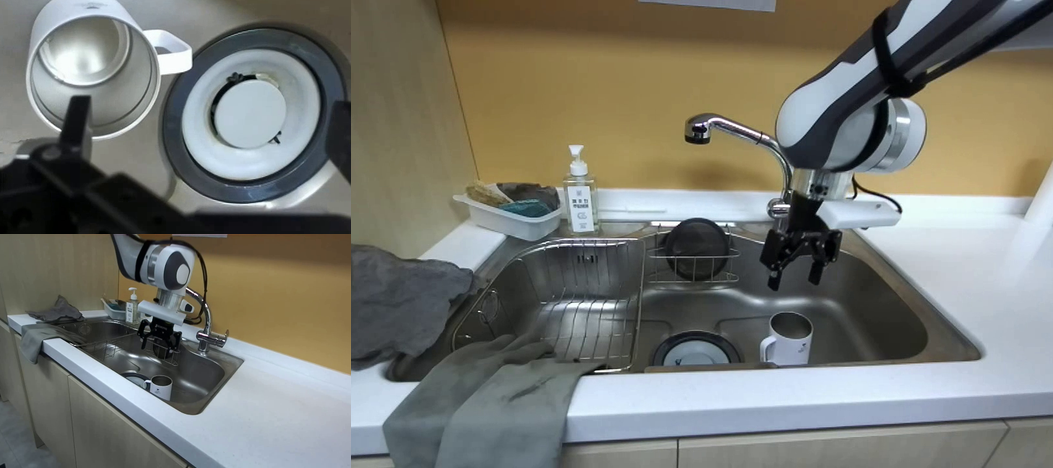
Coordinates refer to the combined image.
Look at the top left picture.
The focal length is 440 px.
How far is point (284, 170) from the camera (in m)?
0.461
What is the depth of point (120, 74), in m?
0.363
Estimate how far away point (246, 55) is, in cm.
41.8
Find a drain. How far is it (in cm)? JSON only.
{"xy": [250, 114], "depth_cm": 44.1}
